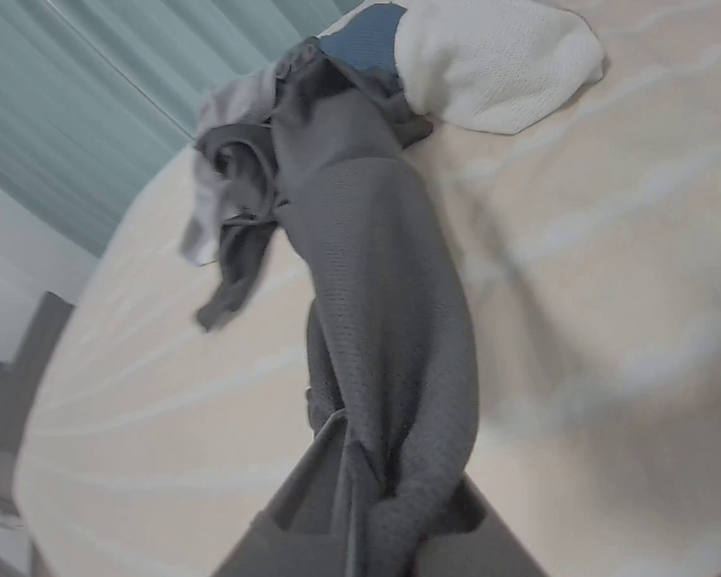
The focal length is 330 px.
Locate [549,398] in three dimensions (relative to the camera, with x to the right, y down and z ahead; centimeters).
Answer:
(7.6, 4.7, 12.1)

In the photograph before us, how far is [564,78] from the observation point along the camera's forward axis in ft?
0.541

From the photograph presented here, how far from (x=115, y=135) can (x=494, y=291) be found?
210.4 centimetres

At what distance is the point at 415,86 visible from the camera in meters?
0.206

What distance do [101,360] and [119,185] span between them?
1788 mm

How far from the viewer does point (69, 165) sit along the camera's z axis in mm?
1561

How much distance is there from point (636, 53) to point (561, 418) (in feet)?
0.825

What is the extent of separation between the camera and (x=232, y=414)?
9.22 inches

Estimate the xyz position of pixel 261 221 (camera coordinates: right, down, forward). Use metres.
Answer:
(-0.095, -0.062, 0.299)

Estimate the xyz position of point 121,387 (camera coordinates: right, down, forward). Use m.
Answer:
(-0.334, 0.148, 0.396)

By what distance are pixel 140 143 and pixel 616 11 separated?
6.734 feet

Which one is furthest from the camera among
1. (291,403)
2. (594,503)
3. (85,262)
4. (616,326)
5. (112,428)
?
(85,262)

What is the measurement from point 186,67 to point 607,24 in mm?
1644

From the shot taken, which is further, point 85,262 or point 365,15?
point 85,262

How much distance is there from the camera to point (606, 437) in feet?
0.329

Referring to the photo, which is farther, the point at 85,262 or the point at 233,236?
the point at 85,262

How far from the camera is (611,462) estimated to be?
9.5 cm

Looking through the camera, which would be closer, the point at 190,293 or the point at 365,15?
the point at 365,15

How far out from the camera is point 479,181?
195 mm

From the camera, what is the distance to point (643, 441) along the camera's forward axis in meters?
0.091

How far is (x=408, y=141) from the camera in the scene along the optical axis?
248 millimetres

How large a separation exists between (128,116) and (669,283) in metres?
2.049

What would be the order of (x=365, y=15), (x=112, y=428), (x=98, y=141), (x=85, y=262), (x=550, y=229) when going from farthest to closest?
(x=85, y=262)
(x=98, y=141)
(x=112, y=428)
(x=365, y=15)
(x=550, y=229)
